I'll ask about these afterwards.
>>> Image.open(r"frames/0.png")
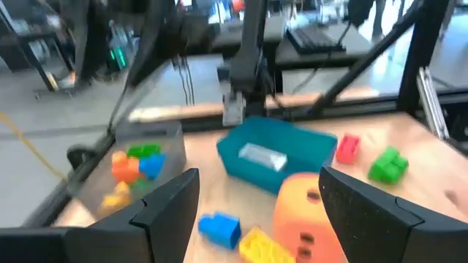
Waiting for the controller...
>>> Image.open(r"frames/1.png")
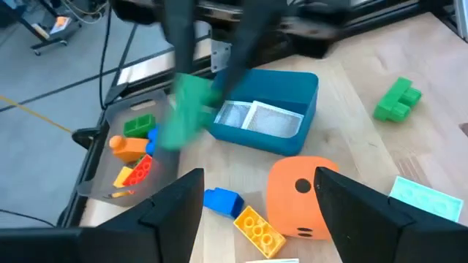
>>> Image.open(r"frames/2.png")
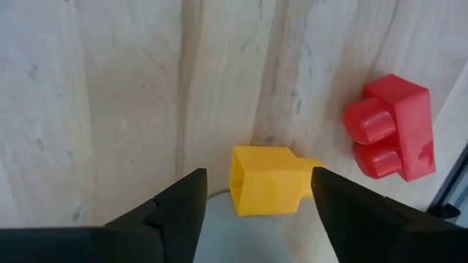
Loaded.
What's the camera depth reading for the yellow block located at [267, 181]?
about 0.132 metres
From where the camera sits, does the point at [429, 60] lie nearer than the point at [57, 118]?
no
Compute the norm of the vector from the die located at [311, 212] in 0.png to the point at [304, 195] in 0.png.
about 0.023 metres
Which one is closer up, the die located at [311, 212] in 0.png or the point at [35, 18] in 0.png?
the die located at [311, 212] in 0.png
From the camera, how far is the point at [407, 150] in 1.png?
about 0.320 metres
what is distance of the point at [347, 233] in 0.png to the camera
about 0.084 metres
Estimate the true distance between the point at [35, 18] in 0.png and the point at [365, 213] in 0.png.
about 4.719 metres
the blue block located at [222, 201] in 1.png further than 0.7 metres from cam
no
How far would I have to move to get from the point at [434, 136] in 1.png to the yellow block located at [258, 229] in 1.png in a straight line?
about 0.270 metres
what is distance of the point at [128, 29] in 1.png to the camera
about 3.158 metres
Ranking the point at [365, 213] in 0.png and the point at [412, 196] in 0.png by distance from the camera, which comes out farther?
the point at [412, 196] in 0.png
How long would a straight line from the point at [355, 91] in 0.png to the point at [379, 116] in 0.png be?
about 0.140 metres
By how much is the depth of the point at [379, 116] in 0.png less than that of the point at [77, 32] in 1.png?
3.141 metres
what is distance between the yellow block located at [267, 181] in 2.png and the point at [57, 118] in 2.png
about 0.119 metres
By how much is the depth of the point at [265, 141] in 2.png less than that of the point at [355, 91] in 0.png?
0.523 metres
